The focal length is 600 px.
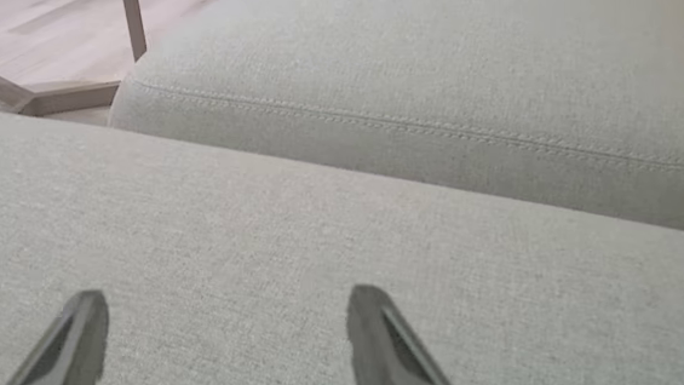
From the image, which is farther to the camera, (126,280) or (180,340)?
(126,280)

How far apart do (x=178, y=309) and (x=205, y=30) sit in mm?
446

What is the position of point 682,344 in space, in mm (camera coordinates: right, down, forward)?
(121, 56, 236)

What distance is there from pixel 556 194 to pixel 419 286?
265 millimetres

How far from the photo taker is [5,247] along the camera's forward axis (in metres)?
0.25

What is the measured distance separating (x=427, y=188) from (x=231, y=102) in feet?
0.83

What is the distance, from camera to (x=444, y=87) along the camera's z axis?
51.7 centimetres

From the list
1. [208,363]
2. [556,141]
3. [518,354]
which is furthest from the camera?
[556,141]

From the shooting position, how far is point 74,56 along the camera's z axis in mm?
1558

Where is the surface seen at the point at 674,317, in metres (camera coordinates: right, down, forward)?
(0.125, 0.049, 0.250)

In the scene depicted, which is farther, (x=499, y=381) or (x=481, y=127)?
(x=481, y=127)

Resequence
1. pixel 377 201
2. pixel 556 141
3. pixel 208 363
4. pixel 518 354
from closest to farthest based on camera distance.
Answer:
1. pixel 208 363
2. pixel 518 354
3. pixel 377 201
4. pixel 556 141

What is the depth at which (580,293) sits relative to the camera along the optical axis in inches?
10.16

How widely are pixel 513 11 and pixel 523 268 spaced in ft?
1.40

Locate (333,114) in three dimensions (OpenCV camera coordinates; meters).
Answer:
(-0.009, -0.064, 0.514)

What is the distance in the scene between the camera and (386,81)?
526 millimetres

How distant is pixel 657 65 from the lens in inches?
22.48

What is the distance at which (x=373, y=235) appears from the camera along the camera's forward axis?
0.28 meters

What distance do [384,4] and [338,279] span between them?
0.44m

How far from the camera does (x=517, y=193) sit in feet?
1.59

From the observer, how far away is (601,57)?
1.845 feet

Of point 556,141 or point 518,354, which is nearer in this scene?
point 518,354

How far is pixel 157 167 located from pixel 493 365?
211 millimetres
